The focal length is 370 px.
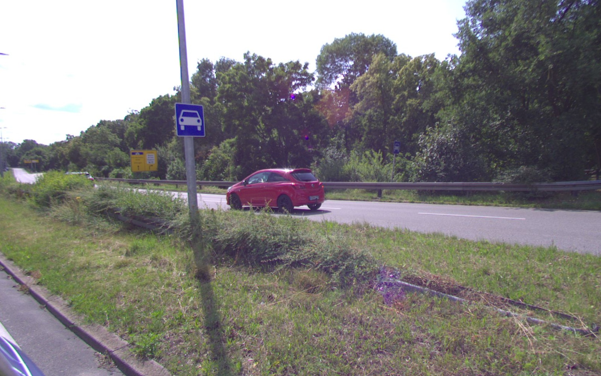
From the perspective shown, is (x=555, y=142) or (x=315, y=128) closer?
(x=555, y=142)

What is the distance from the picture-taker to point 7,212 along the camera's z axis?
15260 mm

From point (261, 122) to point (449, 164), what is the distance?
12592 millimetres

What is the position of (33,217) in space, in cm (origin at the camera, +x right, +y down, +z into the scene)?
(-845, 89, 1225)

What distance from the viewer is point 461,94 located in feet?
54.3

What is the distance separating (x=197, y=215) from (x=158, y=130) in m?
78.7

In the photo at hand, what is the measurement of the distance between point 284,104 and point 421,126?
16.3 metres

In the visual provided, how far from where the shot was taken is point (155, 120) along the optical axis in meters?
78.3

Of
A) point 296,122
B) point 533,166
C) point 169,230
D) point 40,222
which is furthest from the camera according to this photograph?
point 296,122

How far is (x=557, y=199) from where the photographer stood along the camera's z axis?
12.6 m

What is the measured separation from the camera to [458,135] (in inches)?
629

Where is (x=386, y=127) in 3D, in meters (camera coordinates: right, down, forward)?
(9.27, -6.37, 39.65)

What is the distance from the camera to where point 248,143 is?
87.2ft

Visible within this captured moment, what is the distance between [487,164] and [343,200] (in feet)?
29.8

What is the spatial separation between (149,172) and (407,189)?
32871 mm

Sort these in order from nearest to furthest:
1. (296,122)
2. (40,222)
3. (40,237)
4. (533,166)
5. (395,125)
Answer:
(40,237)
(40,222)
(533,166)
(296,122)
(395,125)

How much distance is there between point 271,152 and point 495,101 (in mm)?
15235

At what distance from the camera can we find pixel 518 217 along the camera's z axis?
32.2 feet

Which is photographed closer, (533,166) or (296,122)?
(533,166)

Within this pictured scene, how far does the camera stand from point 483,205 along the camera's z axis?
1365 centimetres

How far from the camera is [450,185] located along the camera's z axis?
49.0 feet

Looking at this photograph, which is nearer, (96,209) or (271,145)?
(96,209)

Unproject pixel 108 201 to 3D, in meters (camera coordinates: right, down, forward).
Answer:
(-4.79, 0.32, 9.58)
